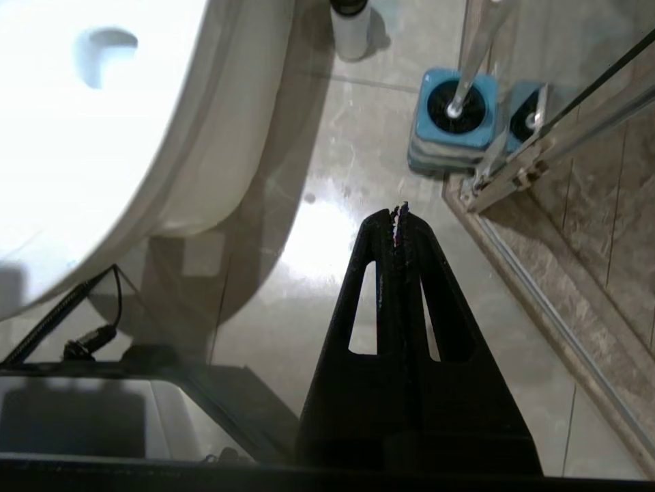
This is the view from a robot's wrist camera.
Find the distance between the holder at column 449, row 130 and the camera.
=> 22.3 inches
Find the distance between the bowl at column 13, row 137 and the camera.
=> 20.1 inches
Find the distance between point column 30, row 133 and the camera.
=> 20.5 inches
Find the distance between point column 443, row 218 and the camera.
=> 28.4 inches
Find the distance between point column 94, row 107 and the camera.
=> 21.8 inches
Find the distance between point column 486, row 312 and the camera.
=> 27.4 inches
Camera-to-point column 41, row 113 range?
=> 21.0 inches
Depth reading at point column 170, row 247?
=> 30.2 inches
